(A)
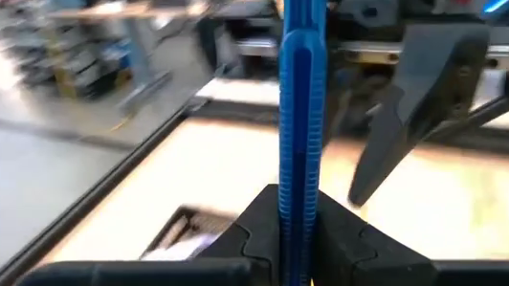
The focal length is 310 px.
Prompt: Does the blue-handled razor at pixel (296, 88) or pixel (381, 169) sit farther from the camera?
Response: Pixel (381, 169).

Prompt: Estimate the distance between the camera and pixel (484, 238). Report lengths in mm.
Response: 374mm.

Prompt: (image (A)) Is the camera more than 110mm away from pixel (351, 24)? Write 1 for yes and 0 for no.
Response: 1

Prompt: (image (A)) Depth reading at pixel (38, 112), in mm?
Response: 2708mm.

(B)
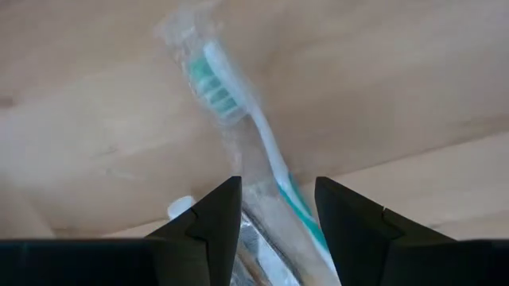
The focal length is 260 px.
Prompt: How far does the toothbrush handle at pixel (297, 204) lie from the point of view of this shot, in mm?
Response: 145mm.

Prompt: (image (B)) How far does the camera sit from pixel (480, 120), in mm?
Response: 125mm.

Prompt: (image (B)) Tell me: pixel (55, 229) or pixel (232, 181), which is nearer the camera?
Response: Pixel (232, 181).

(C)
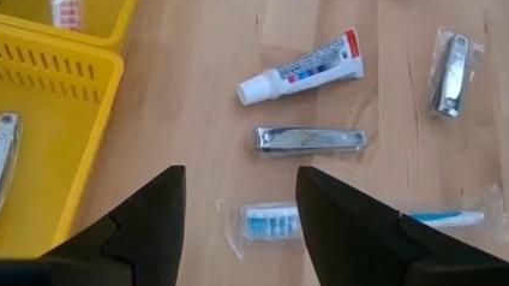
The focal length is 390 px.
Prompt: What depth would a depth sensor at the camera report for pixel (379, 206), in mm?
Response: 83mm.

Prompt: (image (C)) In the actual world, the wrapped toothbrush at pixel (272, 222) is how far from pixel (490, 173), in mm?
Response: 169mm.

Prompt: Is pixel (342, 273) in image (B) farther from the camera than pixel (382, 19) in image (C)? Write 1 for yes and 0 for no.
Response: 0

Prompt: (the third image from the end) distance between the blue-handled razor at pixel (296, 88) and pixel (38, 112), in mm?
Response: 3245mm.

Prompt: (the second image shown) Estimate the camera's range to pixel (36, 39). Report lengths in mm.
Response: 128mm.

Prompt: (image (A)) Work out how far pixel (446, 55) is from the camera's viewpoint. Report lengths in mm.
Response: 120mm.

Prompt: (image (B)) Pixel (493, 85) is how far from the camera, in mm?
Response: 119mm.

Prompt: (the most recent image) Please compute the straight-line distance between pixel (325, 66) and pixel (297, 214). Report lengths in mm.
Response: 104mm.

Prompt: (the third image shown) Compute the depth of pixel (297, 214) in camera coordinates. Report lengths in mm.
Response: 241mm.

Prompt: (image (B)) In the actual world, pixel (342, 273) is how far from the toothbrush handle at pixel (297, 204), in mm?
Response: 64mm.

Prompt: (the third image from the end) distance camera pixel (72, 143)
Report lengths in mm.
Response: 2277mm.

